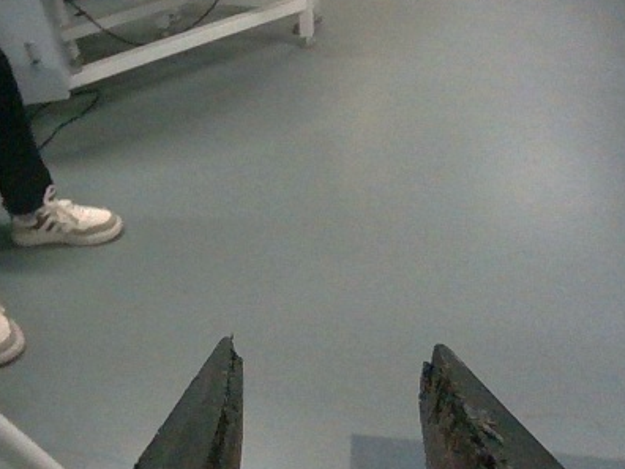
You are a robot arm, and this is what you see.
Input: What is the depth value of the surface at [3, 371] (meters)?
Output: Approx. 1.275 m
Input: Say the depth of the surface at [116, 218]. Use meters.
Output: Approx. 1.539 m
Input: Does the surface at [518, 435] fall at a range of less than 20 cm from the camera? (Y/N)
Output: Y
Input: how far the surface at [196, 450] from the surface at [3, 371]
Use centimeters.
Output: Approx. 137.9 cm
